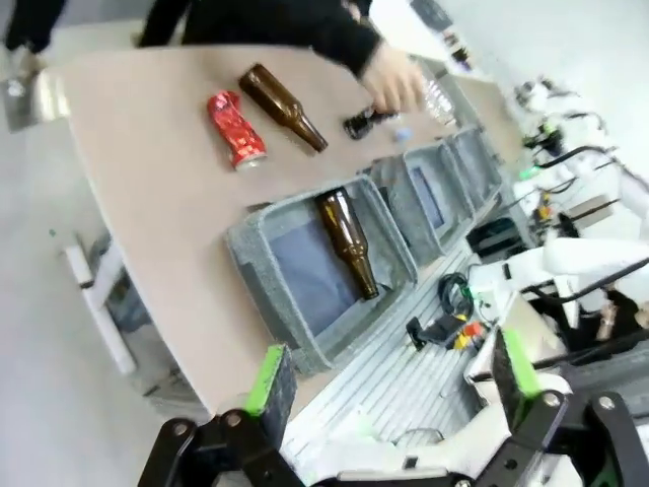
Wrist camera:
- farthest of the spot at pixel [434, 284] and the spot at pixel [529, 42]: the spot at pixel [529, 42]
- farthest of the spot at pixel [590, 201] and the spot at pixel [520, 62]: the spot at pixel [520, 62]
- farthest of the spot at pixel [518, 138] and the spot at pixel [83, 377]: the spot at pixel [518, 138]
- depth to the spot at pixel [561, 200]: 2.4 m
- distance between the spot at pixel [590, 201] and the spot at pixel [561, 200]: 0.3 m
